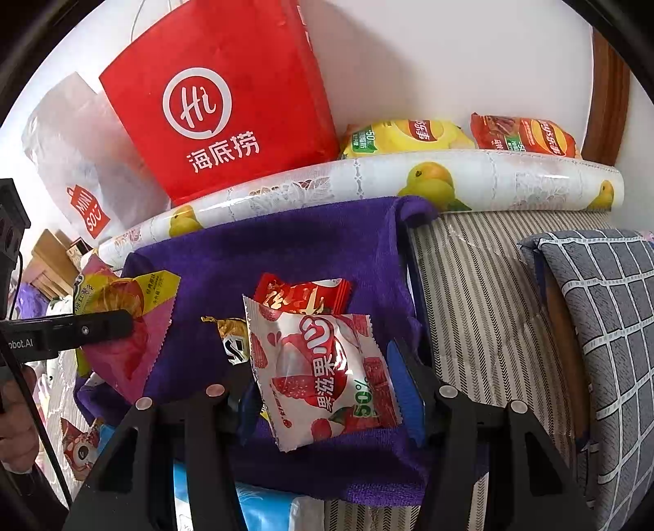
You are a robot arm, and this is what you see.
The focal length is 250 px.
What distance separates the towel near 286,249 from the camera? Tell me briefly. The depth is 0.226 m.
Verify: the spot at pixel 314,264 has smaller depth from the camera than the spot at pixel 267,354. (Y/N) N
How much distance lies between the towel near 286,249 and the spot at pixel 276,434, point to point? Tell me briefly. Just about 0.170 m.
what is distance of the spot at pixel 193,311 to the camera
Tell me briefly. Roughly 0.214 m.
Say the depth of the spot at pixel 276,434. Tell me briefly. Looks like 0.081 m.
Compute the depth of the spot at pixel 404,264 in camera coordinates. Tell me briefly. 0.172 m or so.
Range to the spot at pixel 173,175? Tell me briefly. 0.251 m or so.
